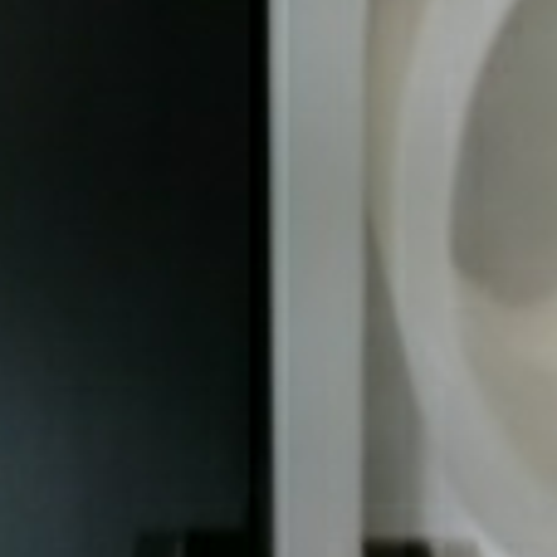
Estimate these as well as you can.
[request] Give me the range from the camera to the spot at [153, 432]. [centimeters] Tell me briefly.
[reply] Its depth is about 9.8 centimetres.
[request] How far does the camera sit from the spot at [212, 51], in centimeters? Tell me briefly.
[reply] Depth: 9.0 centimetres.
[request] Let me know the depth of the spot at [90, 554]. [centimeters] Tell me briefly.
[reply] Estimated at 10.1 centimetres.
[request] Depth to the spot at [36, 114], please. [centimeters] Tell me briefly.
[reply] I'd say 9.1 centimetres.
